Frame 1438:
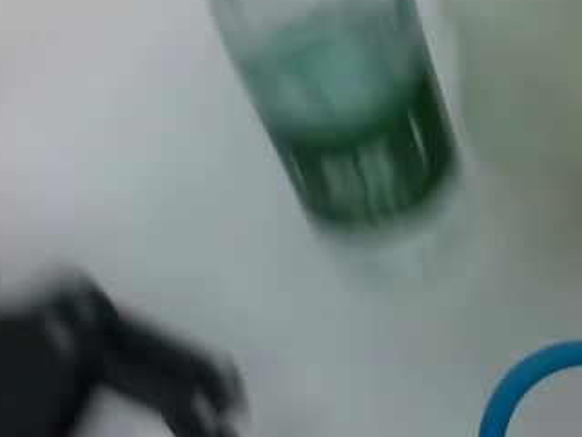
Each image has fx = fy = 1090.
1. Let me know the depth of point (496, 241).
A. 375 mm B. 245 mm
A
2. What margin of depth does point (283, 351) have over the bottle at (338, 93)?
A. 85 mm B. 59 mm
B
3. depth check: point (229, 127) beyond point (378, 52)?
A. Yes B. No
A
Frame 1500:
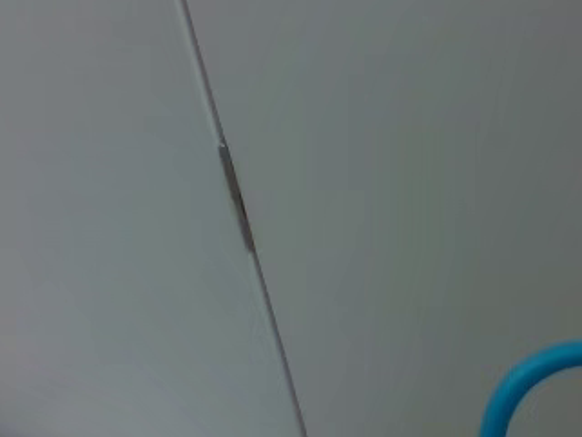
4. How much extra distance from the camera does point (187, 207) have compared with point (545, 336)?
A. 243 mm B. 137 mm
B
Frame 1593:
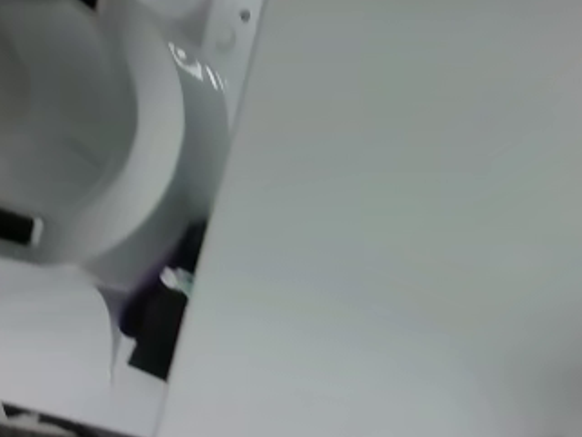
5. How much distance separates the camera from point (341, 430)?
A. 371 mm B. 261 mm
B
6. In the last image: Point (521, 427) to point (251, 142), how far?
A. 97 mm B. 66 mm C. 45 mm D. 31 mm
A
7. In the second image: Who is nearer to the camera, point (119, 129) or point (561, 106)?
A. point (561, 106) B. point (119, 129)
A
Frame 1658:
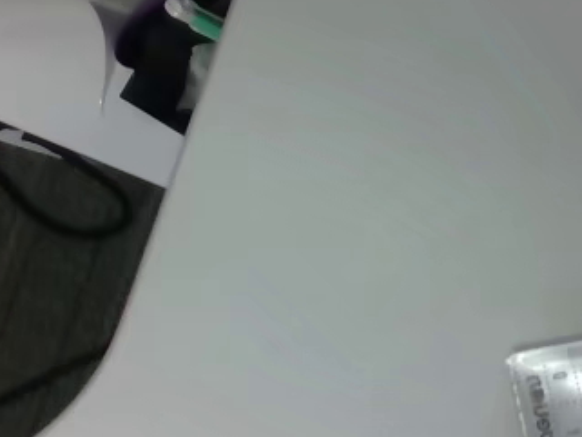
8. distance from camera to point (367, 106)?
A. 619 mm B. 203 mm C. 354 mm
B
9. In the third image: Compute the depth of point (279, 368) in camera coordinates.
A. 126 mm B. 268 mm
B
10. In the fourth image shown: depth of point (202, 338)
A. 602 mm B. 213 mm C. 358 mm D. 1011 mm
B
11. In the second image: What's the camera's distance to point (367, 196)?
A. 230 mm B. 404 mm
B
